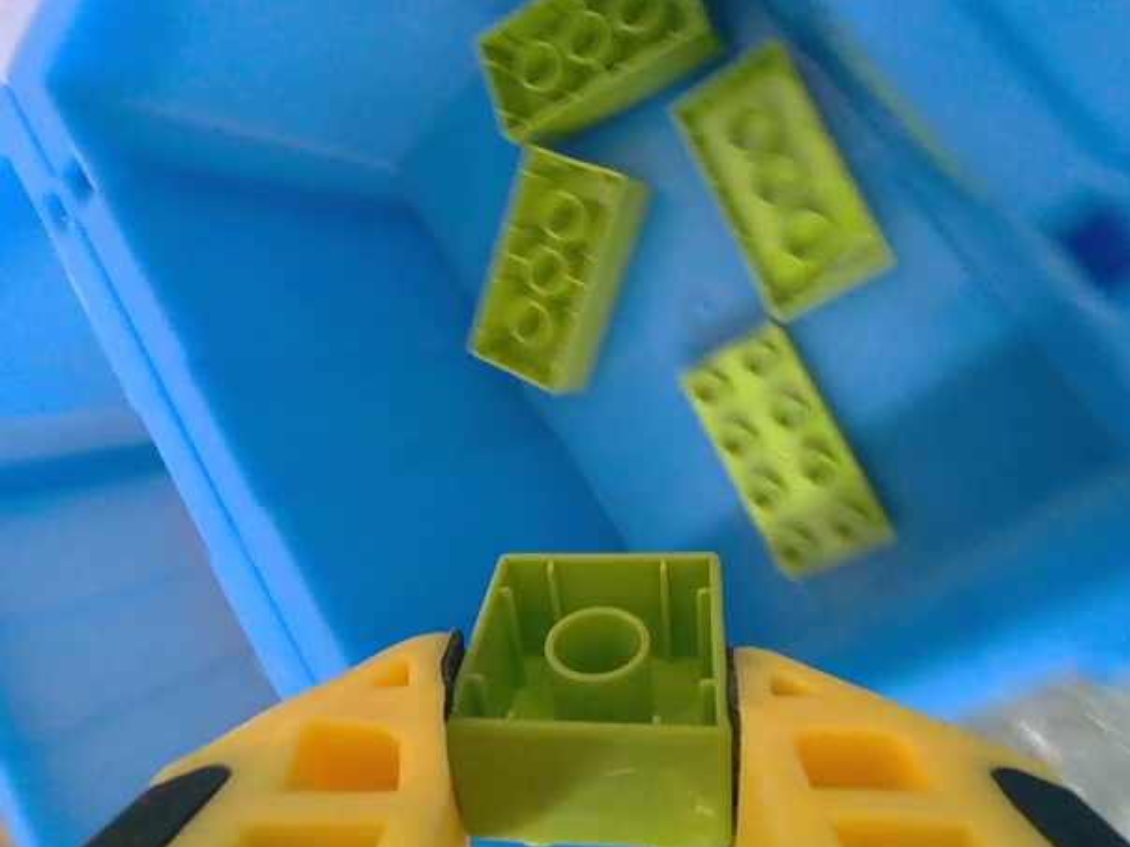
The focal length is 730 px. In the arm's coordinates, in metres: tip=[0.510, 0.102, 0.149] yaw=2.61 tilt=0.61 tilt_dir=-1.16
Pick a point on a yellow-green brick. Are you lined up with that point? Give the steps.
Yellow-green brick: at (597, 621)
Going straight down, the gripper lands at: (609, 685)
Gap right in the image: about -0.002 m
Gap up in the image: about 0.008 m
Image right, in the arm's axes = (cos(yaw), sin(yaw)) = (cos(2.61), sin(2.61)) = (-0.862, 0.507)
Image up, in the arm's axes = (-sin(yaw), cos(yaw)) = (-0.507, -0.862)
Move = gap right * image right + gap up * image up = -0.002 * (-0.862, 0.507) + 0.008 * (-0.507, -0.862) = (-0.002, -0.008) m
Target = tip + move = (0.510, 0.102) + (-0.002, -0.008) = (0.508, 0.094) m
Length of the move = sqrt((-0.002)^2 + (-0.008)^2) = 0.008 m
Lined up (within 0.02 m)? 0.008 < 0.02, so yes
